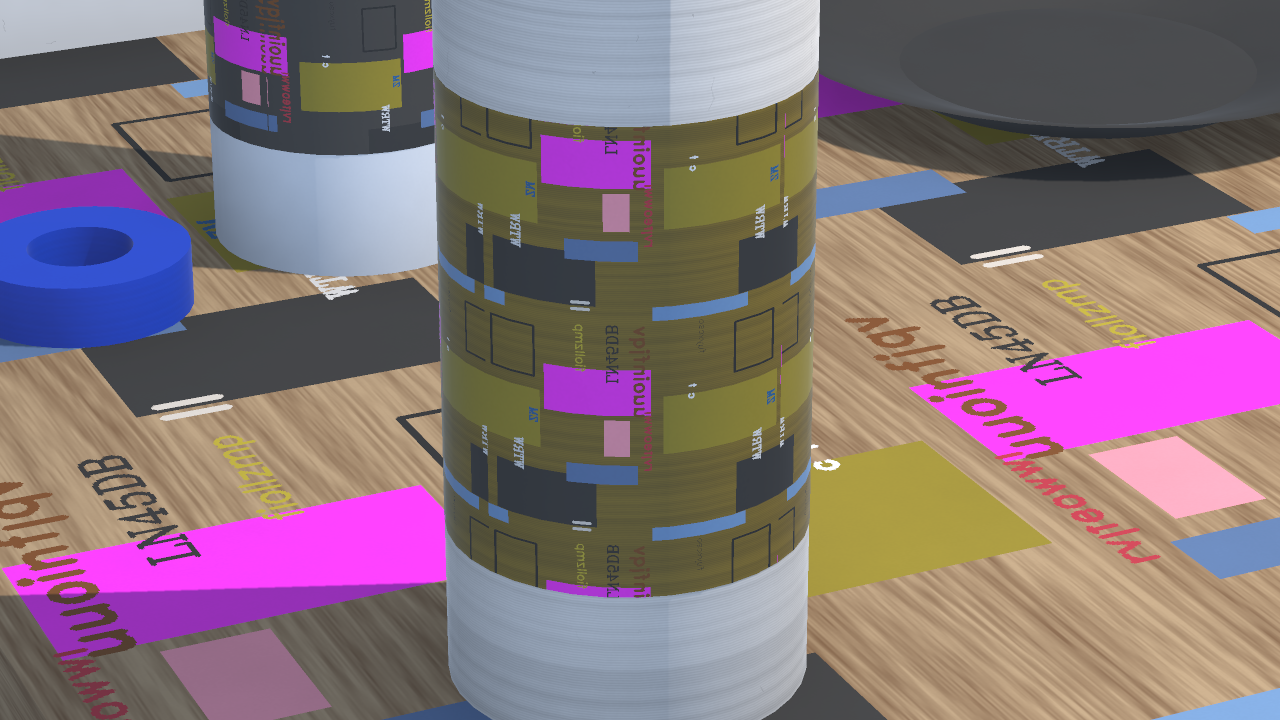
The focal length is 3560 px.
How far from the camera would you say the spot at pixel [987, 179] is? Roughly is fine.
Approx. 46 inches.

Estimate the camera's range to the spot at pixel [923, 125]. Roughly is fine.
Approx. 48 inches.

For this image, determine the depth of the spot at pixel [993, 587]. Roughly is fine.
Approx. 36 inches.

